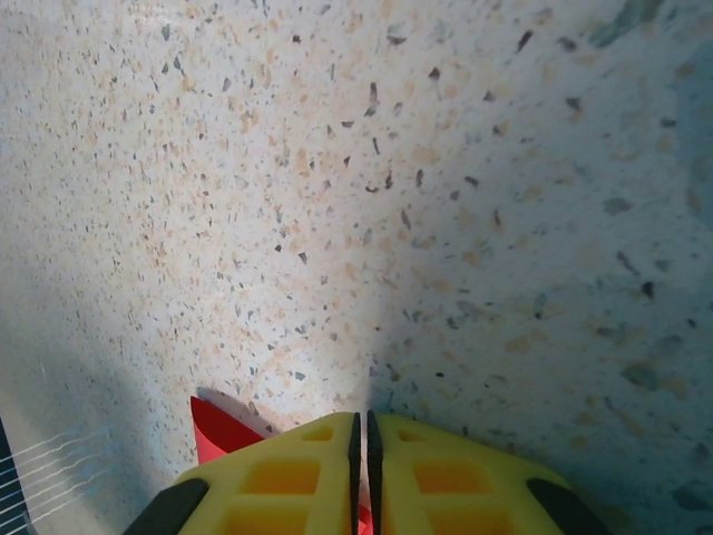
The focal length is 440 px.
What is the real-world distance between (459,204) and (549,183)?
0.014 meters

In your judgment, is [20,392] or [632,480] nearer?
[632,480]

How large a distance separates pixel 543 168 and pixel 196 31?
9.1cm

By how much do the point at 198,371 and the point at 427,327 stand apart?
9.7 centimetres

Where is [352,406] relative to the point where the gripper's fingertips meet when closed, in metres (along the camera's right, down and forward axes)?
(-0.003, -0.004, 0.005)

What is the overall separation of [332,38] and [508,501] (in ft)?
0.261

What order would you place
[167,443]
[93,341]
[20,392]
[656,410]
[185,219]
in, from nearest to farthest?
[656,410]
[185,219]
[167,443]
[93,341]
[20,392]

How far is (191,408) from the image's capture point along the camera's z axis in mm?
158

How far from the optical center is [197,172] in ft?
0.389

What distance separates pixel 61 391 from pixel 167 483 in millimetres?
155

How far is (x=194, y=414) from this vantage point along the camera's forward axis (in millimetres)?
140

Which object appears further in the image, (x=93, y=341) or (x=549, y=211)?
(x=93, y=341)

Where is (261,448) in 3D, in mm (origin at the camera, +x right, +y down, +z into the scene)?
(-16, 29, 72)

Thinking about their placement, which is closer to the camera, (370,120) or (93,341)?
(370,120)

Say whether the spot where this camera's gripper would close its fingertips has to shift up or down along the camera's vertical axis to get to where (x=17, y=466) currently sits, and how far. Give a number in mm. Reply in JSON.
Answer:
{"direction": "down", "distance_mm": 221}

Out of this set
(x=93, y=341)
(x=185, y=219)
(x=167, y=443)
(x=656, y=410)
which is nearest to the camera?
(x=656, y=410)

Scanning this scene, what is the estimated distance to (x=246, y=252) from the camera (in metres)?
0.112

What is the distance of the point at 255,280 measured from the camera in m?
0.112

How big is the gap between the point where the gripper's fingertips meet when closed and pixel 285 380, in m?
0.029

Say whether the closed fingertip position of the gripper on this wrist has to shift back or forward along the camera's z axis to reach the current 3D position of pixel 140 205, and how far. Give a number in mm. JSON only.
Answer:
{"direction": "forward", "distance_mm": 54}

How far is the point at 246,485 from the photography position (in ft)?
0.213

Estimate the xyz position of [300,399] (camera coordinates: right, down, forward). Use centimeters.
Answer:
(-1.5, 3.2, 11.1)

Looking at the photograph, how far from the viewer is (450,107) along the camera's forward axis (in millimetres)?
67

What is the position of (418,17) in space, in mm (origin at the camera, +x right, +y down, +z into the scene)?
(9, -40, 67)

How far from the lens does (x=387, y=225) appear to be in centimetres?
8.0

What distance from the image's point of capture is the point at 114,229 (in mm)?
168

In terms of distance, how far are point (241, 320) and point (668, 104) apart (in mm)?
104
